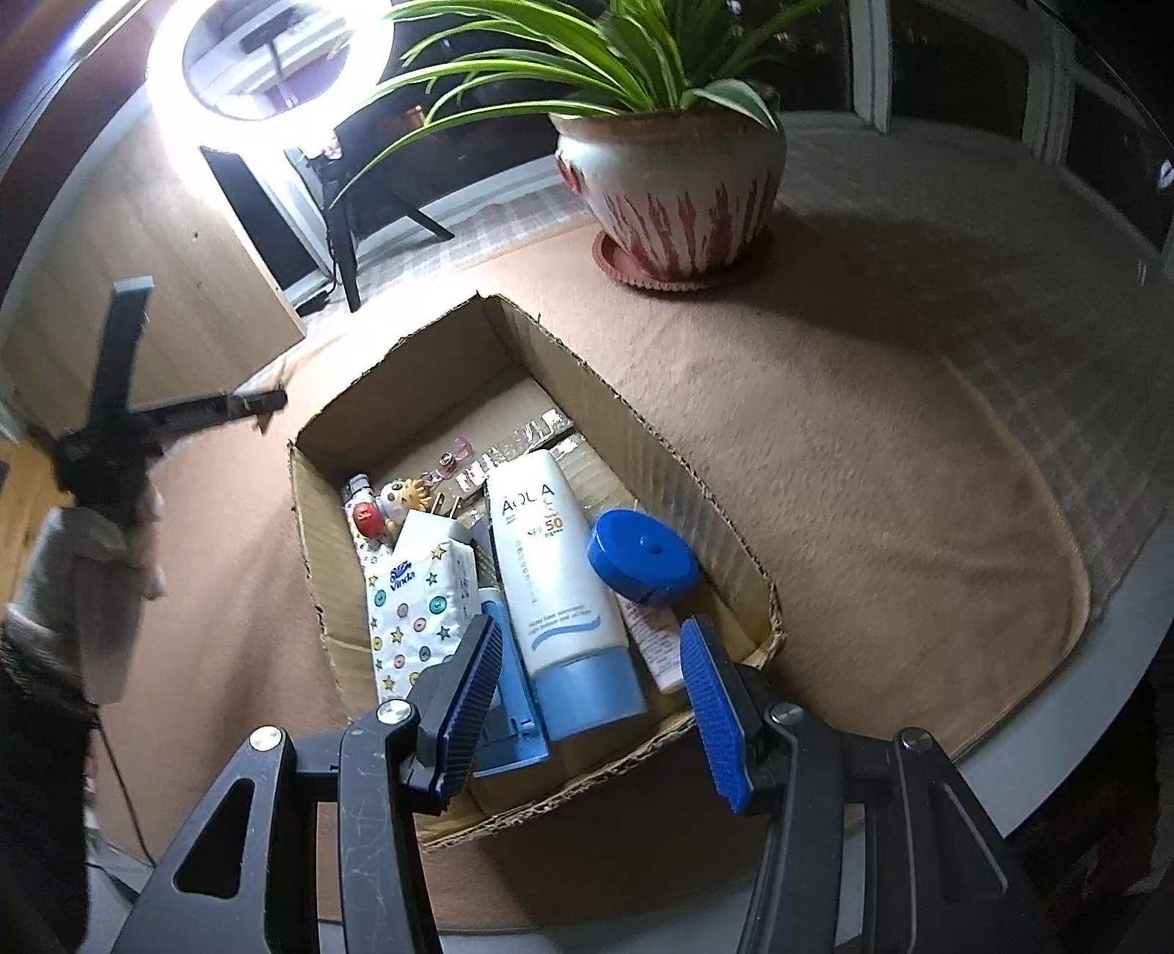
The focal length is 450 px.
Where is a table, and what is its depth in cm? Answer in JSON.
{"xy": [918, 478], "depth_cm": 20.6}
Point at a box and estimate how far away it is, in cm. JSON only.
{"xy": [640, 431], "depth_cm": 19.0}
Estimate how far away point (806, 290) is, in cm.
28.6
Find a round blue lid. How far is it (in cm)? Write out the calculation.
Location: (643, 558)
Edges: (598, 516), (680, 598)
Size in the image = √((680 - 598)² + (598 - 516)²) = 116 px
Real size ≈ 4.9 cm
Depth = focal length × real size / size in the image = 450 × 4.9 / 116 = 19.0 cm
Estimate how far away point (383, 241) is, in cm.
49.6
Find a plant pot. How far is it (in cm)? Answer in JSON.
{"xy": [668, 191], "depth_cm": 21.9}
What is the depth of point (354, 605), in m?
0.21
